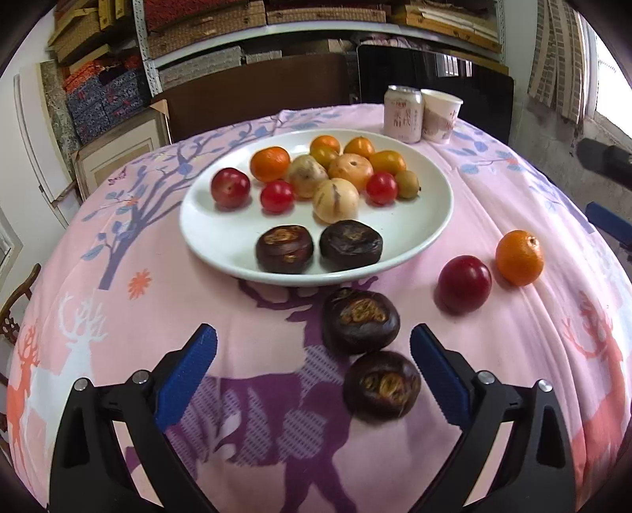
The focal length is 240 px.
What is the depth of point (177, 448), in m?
0.098
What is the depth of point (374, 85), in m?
2.152
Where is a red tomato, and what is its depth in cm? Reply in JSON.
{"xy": [382, 186], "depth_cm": 20.5}
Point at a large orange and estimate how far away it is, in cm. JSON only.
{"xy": [271, 163], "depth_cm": 23.7}
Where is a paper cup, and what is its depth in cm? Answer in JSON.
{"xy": [442, 107], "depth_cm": 28.4}
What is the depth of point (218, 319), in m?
0.160
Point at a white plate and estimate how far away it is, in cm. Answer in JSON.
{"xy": [220, 237], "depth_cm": 20.0}
